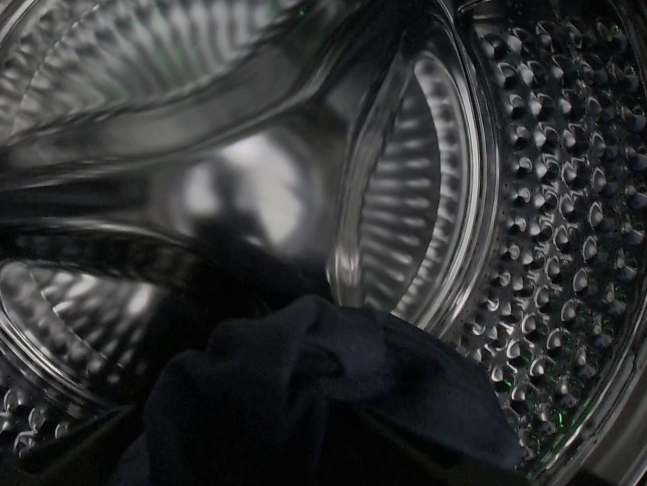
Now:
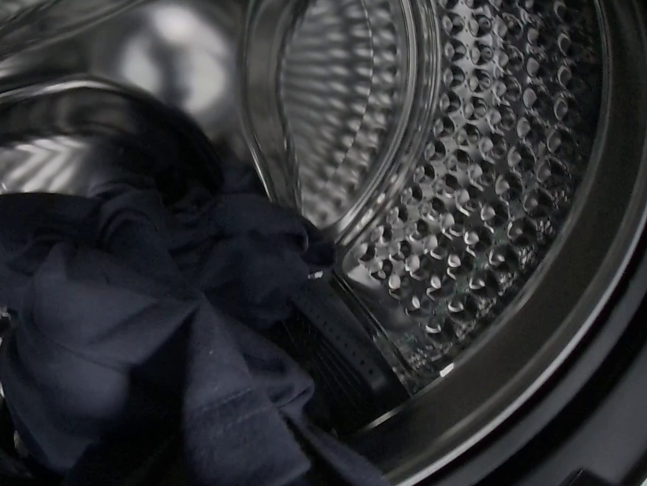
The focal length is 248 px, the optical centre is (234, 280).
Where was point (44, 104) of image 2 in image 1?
[100, 241]
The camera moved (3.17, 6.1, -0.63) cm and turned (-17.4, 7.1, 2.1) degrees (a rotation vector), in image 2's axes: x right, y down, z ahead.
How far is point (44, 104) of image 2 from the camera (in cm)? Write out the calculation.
Same point in image 1: (100, 241)
Lens distortion: too large to triangulate
Depth ≈ 11.9 cm
